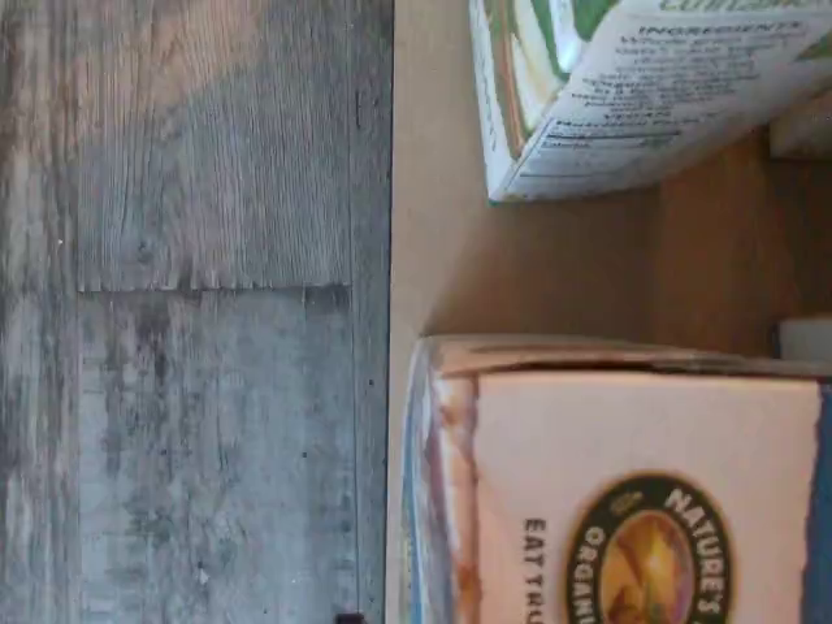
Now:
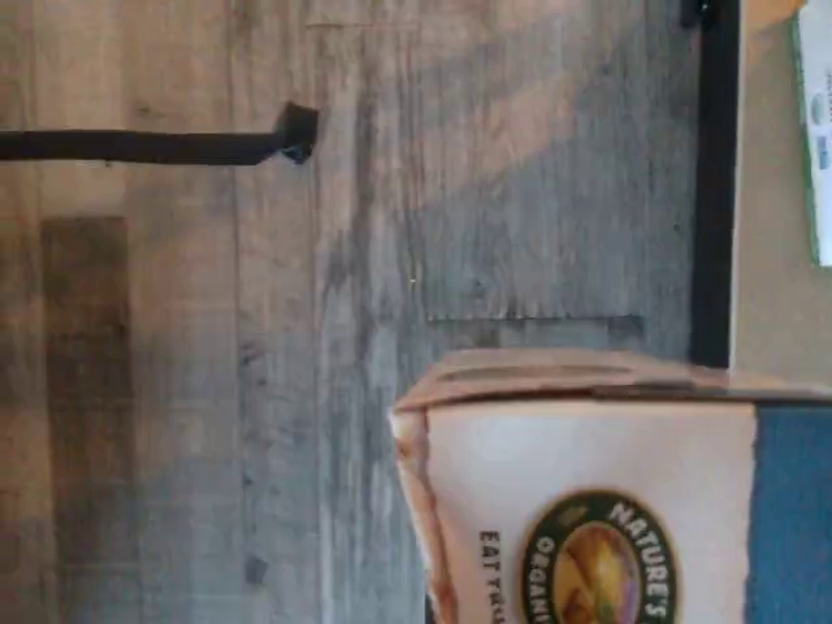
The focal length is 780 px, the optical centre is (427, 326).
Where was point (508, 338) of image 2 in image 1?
[180, 314]
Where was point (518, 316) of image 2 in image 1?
[192, 287]
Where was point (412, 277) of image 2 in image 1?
[60, 237]
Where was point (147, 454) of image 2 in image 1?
out of view
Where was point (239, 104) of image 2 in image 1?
out of view
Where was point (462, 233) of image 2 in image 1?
[123, 180]
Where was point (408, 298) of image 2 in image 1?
[56, 263]
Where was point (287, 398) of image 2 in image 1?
out of view
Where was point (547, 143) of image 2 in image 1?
[230, 68]
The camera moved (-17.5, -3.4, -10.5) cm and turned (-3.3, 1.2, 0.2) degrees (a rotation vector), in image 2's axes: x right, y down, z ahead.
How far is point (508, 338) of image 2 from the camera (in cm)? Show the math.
Match in image 1: (180, 314)
Lens distortion: small
Without the rotation = (180, 314) rotated by (3.3, -1.2, -0.2) degrees = (161, 270)
Parallax in x = 161 − 508 = -347 px
Pixels from centre = 161 − 427 = -266 px
Depth = (focal length × move right − pixels from centre × move ahead) / parallax = (780 × (-17.5) − (-266) × (-10.5)) / (-347) = (-13650 − 2793) / (-347) = -16443 / (-347) = 47.4 cm
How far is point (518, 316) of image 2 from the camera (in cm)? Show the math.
Match in image 1: (192, 287)
Lens distortion: small
Without the rotation = (192, 287) rotated by (3.3, -1.2, -0.2) degrees = (173, 242)
Parallax in x = 173 − 518 = -345 px
Pixels from centre = 173 − 427 = -254 px
Depth = (focal length × move right − pixels from centre × move ahead) / parallax = (780 × (-17.5) − (-254) × (-10.5)) / (-345) = (-13650 − 2667) / (-345) = -16317 / (-345) = 47.3 cm
